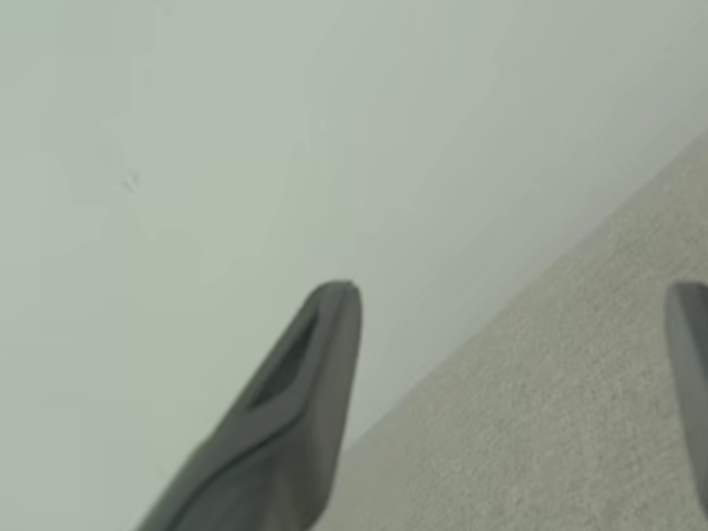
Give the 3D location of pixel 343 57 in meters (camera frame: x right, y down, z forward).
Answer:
(-0.008, -0.170, 0.636)

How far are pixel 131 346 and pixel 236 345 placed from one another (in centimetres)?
11.1

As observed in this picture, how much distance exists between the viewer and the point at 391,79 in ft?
2.089

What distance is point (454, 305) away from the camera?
0.738m

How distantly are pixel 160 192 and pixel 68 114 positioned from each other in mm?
98

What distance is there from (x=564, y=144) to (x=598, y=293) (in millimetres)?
273

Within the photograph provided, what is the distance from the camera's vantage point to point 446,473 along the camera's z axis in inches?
15.92

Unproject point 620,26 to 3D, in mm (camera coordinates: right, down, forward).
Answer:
(206, -189, 574)

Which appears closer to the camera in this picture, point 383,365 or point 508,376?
point 508,376

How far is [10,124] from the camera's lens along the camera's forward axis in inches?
28.84

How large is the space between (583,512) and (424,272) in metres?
0.449

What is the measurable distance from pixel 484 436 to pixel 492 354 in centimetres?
7.4

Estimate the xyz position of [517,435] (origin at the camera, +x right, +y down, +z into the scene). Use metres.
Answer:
(0.078, 0.082, 0.364)

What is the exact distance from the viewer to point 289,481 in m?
0.084

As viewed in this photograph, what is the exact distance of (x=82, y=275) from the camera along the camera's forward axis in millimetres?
804

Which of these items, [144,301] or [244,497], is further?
[144,301]

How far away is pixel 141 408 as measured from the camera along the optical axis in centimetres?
88.4

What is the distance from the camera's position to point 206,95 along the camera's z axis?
0.678 meters

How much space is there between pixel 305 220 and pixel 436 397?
0.281 meters

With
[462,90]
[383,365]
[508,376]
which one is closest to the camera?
[508,376]

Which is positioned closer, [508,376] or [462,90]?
[508,376]

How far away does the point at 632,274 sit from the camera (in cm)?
36.9

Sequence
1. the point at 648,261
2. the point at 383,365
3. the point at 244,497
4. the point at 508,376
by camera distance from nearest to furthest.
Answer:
the point at 244,497, the point at 648,261, the point at 508,376, the point at 383,365
